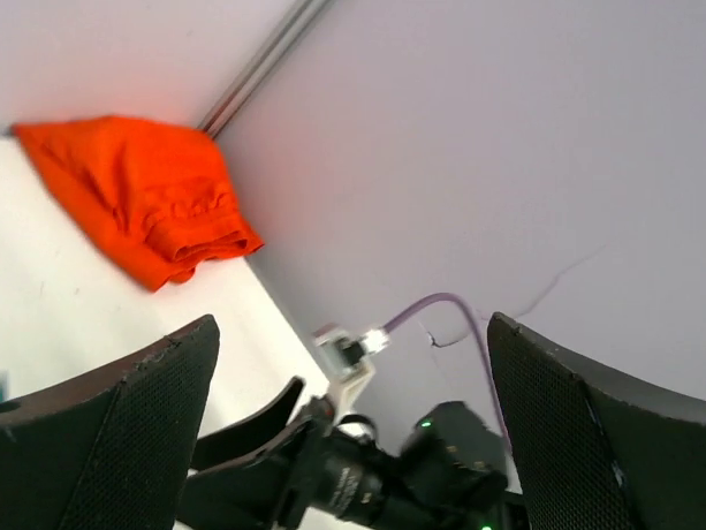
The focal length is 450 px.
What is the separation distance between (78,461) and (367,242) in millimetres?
684

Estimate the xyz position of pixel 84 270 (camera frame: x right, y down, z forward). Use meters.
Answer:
(-0.319, 0.006, 0.532)

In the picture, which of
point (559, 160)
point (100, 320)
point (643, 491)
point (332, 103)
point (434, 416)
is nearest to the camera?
point (643, 491)

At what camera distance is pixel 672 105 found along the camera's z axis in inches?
21.34

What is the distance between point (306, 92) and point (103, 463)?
0.740 metres

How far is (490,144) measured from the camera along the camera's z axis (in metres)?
0.645

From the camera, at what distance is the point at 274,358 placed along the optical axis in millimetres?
681

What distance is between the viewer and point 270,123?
789 millimetres

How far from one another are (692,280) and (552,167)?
0.227 metres

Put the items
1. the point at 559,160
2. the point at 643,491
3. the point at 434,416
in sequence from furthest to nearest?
the point at 559,160 > the point at 434,416 > the point at 643,491

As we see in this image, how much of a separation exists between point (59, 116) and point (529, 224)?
0.659 meters

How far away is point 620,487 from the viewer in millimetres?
76

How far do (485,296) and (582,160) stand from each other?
0.232 m

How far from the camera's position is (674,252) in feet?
1.865

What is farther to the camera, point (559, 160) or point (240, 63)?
point (240, 63)

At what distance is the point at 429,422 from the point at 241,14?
24.28 inches

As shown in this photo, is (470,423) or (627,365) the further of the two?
(627,365)

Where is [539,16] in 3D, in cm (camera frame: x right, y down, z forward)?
(24.4, -32.5, 58.8)

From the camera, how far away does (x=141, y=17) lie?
0.548 m

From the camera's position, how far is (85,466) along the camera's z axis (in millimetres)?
78

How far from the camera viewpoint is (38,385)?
0.422 metres

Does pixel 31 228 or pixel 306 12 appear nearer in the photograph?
pixel 31 228

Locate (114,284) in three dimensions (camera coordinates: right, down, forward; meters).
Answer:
(-0.293, 0.023, 0.551)
